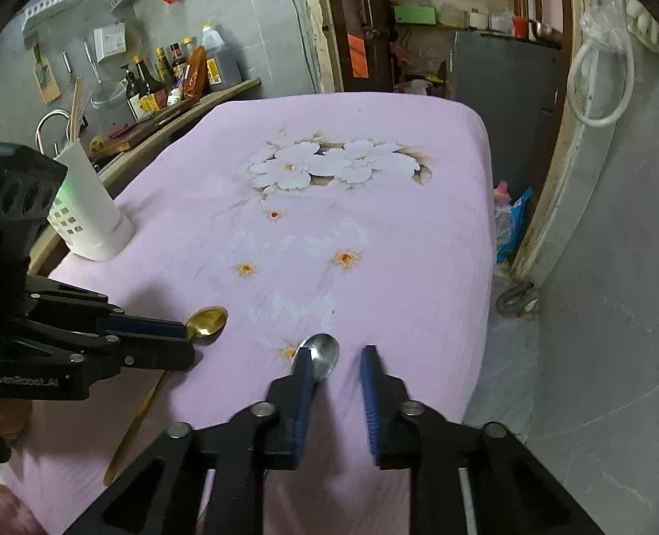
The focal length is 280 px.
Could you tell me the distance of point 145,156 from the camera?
0.494m

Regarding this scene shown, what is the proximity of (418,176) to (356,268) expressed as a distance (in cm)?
11.5

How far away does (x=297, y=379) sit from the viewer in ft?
0.307

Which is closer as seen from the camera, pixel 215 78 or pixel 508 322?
pixel 215 78

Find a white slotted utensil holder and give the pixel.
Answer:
[90,215]

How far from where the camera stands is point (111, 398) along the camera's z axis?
0.124 m

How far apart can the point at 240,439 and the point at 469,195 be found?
0.730 feet

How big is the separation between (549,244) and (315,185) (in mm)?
906

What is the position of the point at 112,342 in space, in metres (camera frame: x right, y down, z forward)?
(-0.104, 0.034, 0.100)

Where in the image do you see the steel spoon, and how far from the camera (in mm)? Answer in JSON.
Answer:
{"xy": [322, 353], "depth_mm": 127}

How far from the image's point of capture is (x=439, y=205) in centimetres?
19.4

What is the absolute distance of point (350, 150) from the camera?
0.894 ft

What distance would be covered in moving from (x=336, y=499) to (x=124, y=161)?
0.660 meters

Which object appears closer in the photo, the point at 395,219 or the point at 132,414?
the point at 132,414

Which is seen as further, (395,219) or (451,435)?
(395,219)

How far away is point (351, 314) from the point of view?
0.143m

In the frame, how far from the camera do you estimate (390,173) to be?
0.230 m

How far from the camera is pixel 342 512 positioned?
81 millimetres

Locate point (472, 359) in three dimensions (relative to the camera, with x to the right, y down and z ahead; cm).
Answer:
(7.5, 4.7, 12.6)
